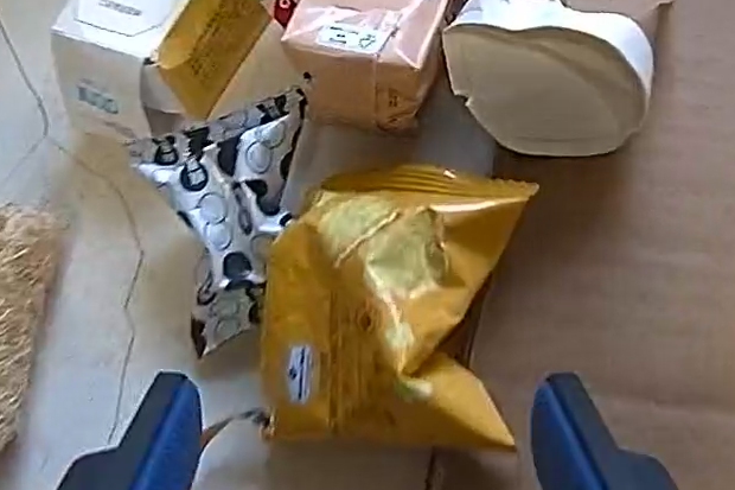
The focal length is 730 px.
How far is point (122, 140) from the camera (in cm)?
23.5
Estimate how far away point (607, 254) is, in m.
0.179
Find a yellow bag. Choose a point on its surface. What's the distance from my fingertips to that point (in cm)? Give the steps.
Where the fingertips would meet: pixel (370, 397), depth: about 12.9 cm
Yellow bag: pixel (383, 307), depth: about 15.5 cm
Forward = object depth - fingertip depth = 15.5 - 12.9 = 2.6 cm
Right of the fingertips: about 0.3 cm
Down from the fingertips: about -1.3 cm
Total distance = sqrt(forward^2 + right^2 + down^2) = sqrt(2.6^2 + 0.3^2 + (-1.3)^2) = 2.9 cm
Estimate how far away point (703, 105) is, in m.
0.188
